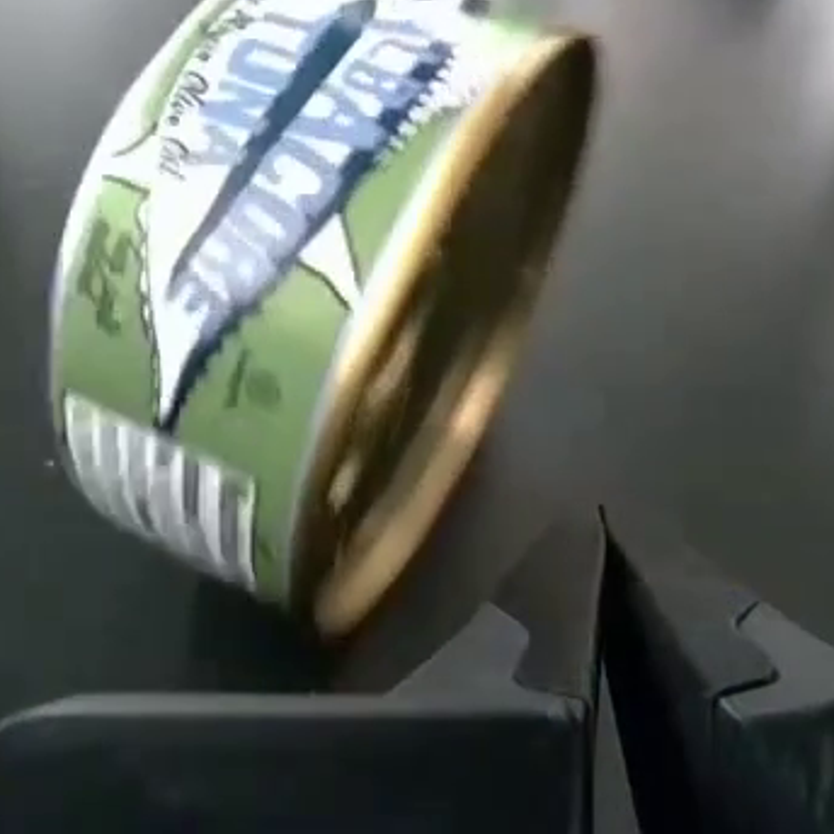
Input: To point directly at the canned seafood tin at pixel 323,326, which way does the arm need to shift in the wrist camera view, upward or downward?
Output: up
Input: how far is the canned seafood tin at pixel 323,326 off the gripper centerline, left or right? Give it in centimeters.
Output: 3.1 left
